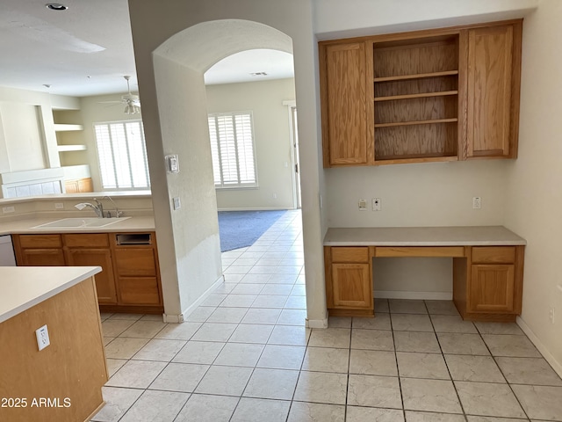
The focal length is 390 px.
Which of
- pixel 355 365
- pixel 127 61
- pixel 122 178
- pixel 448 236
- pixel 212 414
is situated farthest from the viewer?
pixel 122 178

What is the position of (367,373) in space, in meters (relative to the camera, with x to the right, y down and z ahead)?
(0.58, 1.08, 2.58)

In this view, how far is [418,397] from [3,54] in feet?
20.3

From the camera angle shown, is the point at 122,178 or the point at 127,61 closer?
the point at 127,61

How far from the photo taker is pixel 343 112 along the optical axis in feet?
10.3

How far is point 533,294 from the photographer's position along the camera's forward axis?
2818 mm

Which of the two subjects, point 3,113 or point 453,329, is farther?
point 3,113

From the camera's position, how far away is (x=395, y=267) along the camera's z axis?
367cm

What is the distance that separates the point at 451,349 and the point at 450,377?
37 centimetres

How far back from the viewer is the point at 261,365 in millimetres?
2756

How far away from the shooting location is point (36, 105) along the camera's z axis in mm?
8227

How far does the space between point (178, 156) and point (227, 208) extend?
569cm

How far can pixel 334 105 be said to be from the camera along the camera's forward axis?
316 cm

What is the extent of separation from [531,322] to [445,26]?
230 centimetres

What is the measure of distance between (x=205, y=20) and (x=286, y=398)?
108 inches

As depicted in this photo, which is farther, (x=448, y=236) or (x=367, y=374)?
(x=448, y=236)

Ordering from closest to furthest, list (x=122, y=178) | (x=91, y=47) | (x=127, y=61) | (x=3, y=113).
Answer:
(x=91, y=47) → (x=127, y=61) → (x=3, y=113) → (x=122, y=178)

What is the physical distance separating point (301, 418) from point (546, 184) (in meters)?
2.20

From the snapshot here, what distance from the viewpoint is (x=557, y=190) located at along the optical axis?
2.47m

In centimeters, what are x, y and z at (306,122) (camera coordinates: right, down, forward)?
(20, -68, 295)

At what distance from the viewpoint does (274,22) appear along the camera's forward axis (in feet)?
9.50

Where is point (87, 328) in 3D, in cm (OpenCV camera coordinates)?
(-113, 69, 225)

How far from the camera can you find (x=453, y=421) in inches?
82.3
